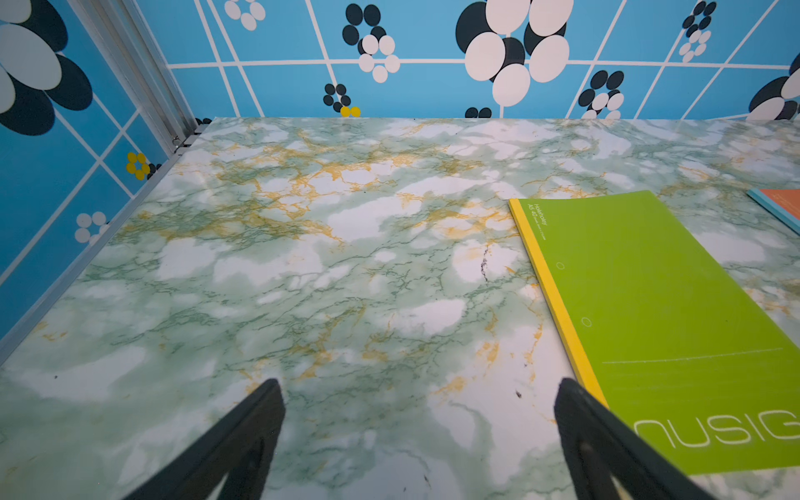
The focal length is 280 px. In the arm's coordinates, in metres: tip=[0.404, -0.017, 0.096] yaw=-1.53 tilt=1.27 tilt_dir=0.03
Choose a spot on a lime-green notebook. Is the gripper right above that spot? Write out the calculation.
Lime-green notebook: at (679, 351)
Spot straight below the gripper: (406, 451)
Gap right in the image ≈ 0.187 m
Gap up in the image ≈ 0.052 m
Image right, in the arm's axes = (cos(yaw), sin(yaw)) = (cos(-1.53), sin(-1.53)) = (0.041, -0.999)
Image up, in the arm's axes = (-sin(yaw), cos(yaw)) = (0.999, 0.041)
Move = gap right · image right + gap up · image up = 0.187 · (0.041, -0.999) + 0.052 · (0.999, 0.041) = (0.060, -0.185) m
Goal = tip + move = (0.404, -0.017) + (0.060, -0.185) = (0.464, -0.202) m
Length of the move = √(0.060² + (-0.185)²) = 0.194 m
Lined up (within 0.02 m)? 0.194 ≥ 0.02, so no
